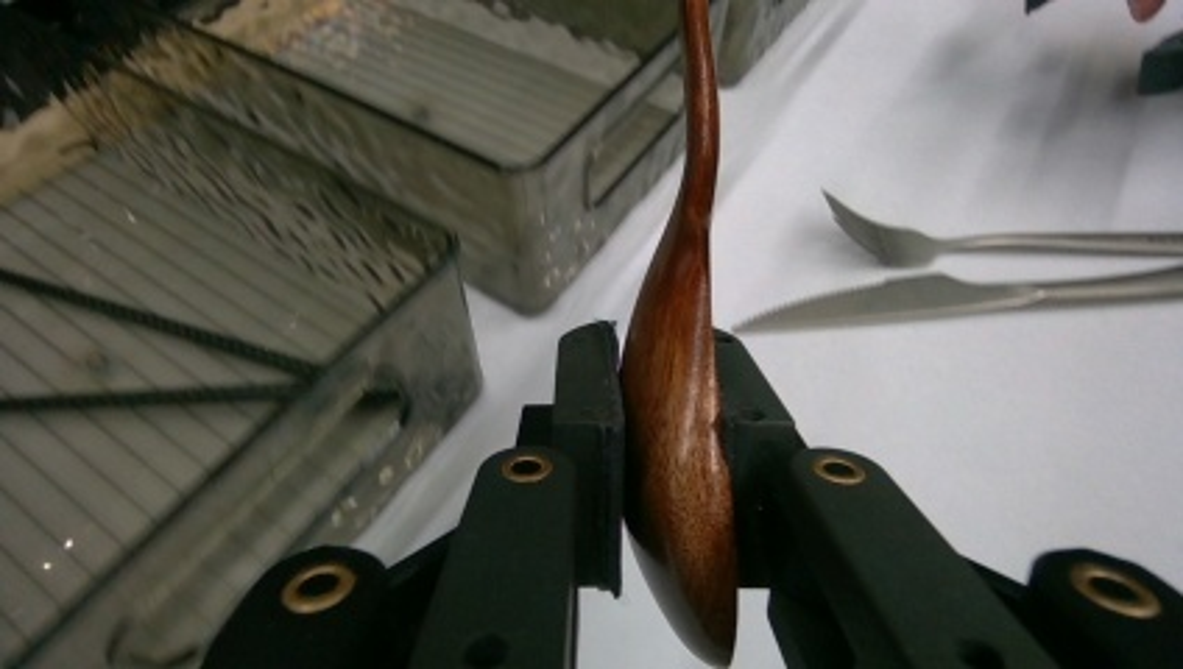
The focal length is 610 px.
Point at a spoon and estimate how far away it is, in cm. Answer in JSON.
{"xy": [679, 388], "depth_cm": 8.1}
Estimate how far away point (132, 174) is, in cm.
28.7
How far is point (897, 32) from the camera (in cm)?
36.5
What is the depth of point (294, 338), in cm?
23.6
